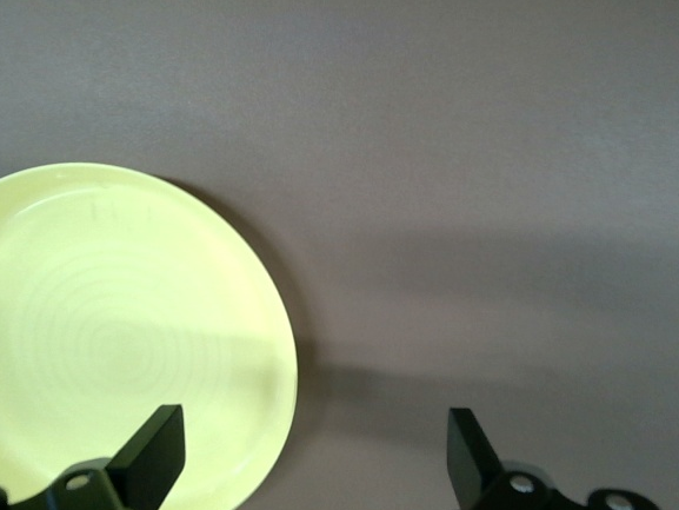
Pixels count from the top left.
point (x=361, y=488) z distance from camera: 229 millimeters
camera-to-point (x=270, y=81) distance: 201 millimeters
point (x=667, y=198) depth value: 198 millimeters
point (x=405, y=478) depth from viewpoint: 227 millimeters
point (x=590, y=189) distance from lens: 199 millimeters
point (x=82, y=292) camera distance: 218 millimeters
